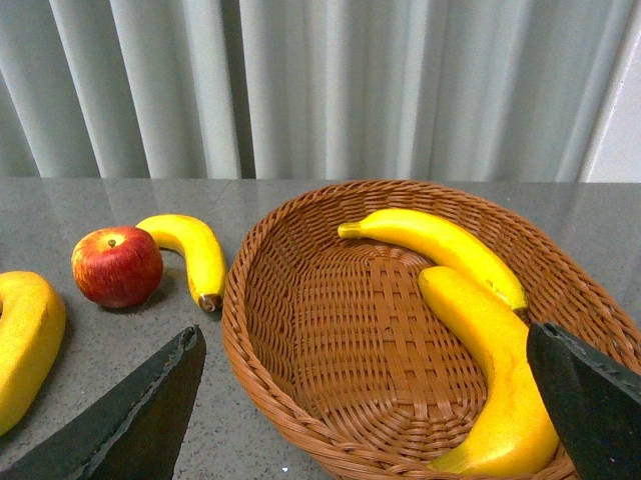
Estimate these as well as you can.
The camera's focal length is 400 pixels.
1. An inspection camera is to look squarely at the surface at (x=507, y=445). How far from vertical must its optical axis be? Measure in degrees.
11
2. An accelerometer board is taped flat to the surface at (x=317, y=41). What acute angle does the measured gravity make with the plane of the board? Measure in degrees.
0
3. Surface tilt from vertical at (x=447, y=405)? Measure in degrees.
88
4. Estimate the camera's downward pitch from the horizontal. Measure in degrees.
29
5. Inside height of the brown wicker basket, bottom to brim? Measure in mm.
57
